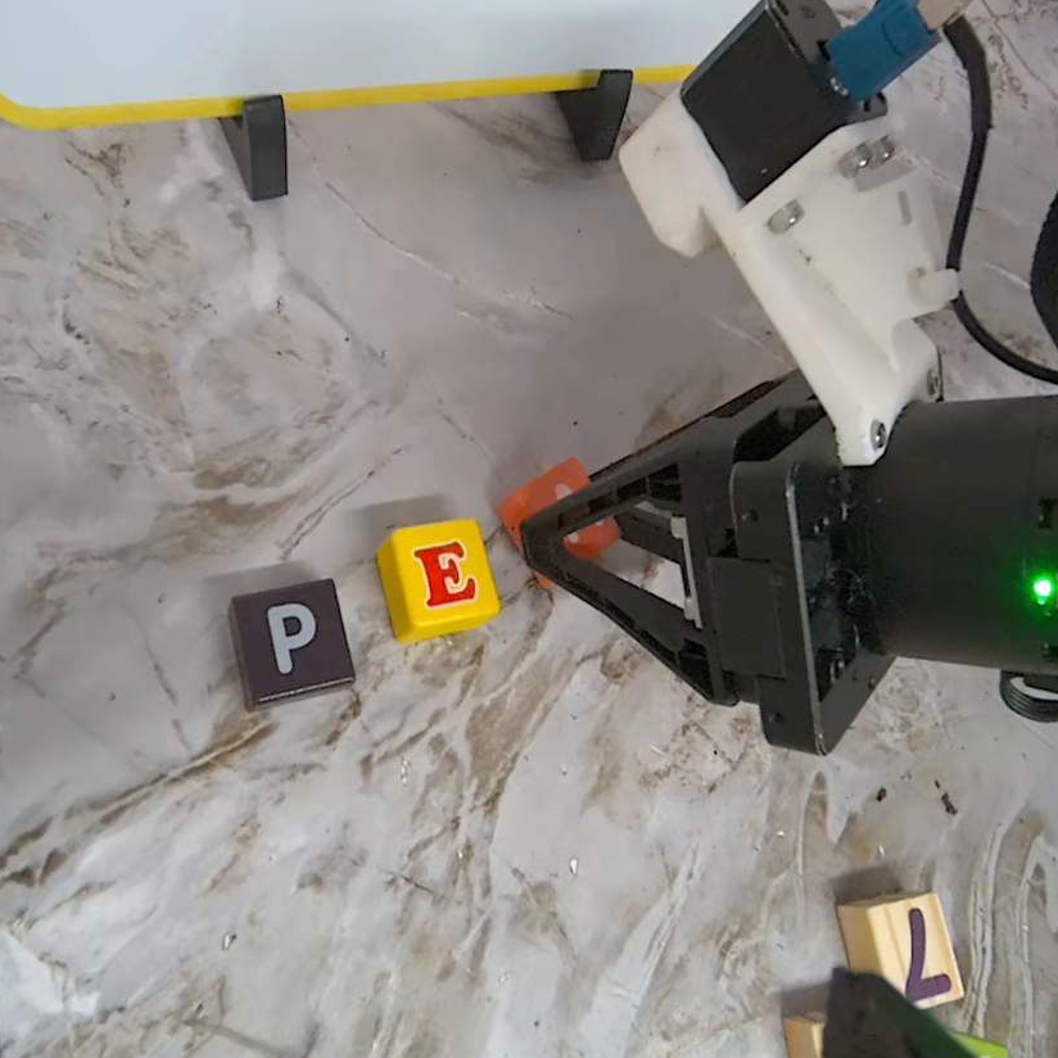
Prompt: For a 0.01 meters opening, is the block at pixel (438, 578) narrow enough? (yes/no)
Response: No

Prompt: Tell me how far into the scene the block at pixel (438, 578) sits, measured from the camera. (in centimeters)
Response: 25.6

